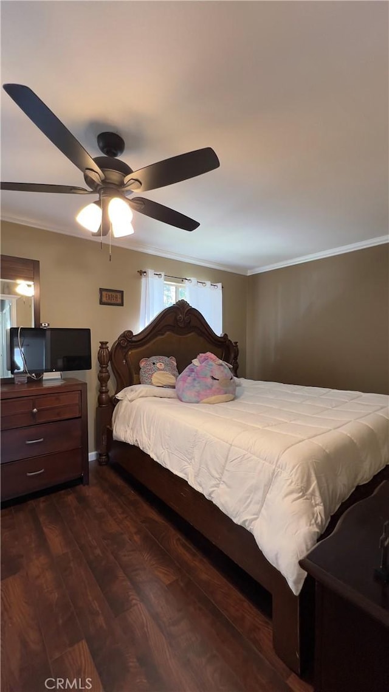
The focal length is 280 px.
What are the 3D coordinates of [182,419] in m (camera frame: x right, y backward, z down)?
(-0.09, -1.99, 0.51)

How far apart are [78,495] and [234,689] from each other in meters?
1.73

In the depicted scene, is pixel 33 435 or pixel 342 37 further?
pixel 33 435

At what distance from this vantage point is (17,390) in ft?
7.30

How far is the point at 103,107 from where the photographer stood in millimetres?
1369

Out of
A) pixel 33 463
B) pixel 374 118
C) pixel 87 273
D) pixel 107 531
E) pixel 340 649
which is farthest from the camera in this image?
pixel 87 273

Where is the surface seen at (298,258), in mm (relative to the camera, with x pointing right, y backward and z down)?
(1452, -3961, -1215)

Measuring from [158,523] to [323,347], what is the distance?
2928 mm

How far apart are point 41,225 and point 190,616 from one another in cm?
318

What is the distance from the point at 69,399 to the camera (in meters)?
2.46

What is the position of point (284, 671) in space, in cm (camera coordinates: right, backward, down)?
(35, -112, 128)

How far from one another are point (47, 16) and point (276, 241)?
2738 mm

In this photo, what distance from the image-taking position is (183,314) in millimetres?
3576

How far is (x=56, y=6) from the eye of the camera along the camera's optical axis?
37.8 inches

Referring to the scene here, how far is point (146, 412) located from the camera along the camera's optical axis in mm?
2375

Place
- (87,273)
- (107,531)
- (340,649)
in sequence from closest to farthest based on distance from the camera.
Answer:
1. (340,649)
2. (107,531)
3. (87,273)

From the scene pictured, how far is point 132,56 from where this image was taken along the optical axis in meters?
1.13

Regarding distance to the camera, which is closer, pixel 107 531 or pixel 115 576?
pixel 115 576

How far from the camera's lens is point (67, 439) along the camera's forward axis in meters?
2.46

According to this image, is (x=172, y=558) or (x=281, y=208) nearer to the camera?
(x=172, y=558)

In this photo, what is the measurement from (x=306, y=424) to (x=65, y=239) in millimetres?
2802

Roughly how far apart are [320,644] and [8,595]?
1479mm

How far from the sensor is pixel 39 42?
1080mm
